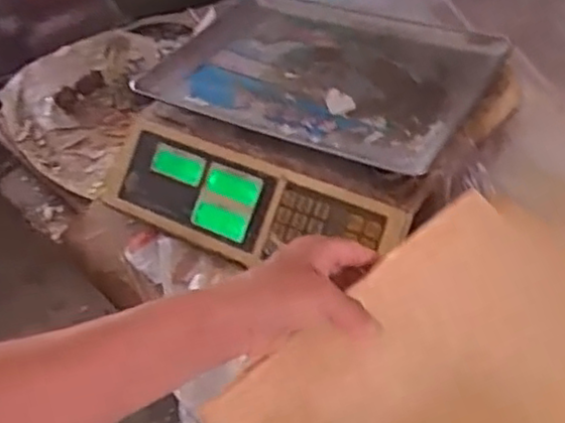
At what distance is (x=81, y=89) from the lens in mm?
931

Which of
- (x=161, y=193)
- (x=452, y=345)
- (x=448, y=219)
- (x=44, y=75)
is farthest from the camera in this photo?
(x=44, y=75)

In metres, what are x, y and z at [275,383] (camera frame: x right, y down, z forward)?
(-0.003, 0.111, 0.453)

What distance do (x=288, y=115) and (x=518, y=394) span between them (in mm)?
340

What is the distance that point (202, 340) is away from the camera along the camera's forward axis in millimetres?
431

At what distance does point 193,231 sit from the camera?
2.244 feet

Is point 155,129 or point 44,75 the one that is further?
point 44,75

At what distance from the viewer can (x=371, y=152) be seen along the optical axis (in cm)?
60.7

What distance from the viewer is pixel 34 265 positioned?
4.635 ft

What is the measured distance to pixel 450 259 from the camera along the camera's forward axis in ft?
1.684

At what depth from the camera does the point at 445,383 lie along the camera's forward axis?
461 mm

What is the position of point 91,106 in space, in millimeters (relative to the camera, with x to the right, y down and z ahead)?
(-247, -138, 931)

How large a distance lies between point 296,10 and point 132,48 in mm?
227

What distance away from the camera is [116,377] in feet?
1.393

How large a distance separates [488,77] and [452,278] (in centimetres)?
25.1

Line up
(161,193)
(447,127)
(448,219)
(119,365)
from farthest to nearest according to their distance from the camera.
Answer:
1. (161,193)
2. (447,127)
3. (448,219)
4. (119,365)

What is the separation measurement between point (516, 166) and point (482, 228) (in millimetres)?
193

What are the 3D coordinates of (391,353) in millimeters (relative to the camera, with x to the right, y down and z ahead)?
(75, 97, 468)

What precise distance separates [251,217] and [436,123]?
19.3cm

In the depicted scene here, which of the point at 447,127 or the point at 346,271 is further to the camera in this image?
the point at 447,127

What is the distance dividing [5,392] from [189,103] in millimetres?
375

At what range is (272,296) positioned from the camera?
1.417 ft

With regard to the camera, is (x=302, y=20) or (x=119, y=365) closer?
(x=119, y=365)
